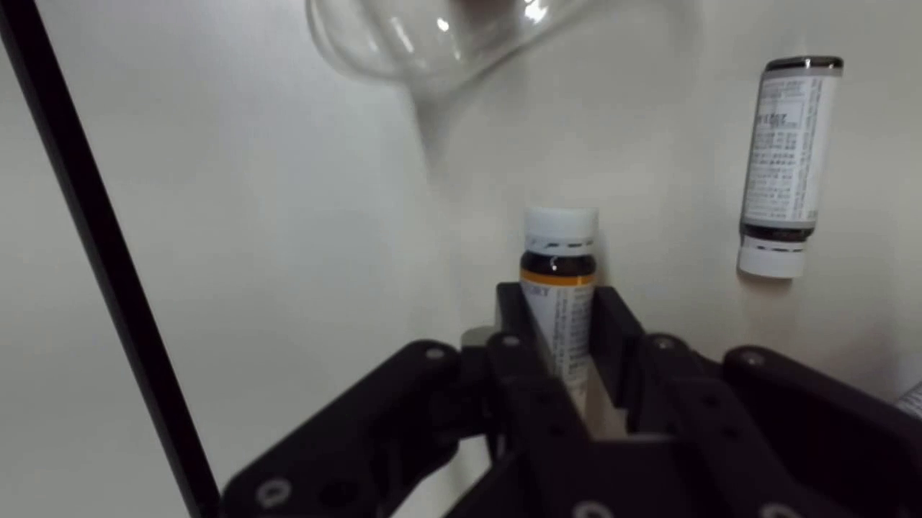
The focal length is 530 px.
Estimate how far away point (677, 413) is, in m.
0.095
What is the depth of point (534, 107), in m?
0.207
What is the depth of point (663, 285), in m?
0.221
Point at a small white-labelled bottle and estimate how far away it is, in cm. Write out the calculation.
Pixel: (798, 78)
Edges: (767, 276), (805, 56)
Span in pixels = √((805 - 767)² + (276 - 56)²) = 223 px
Actual span ≈ 7.8 cm
Depth = focal length · actual span / span in pixels = 530 · 7.8 / 223 = 18.5 cm
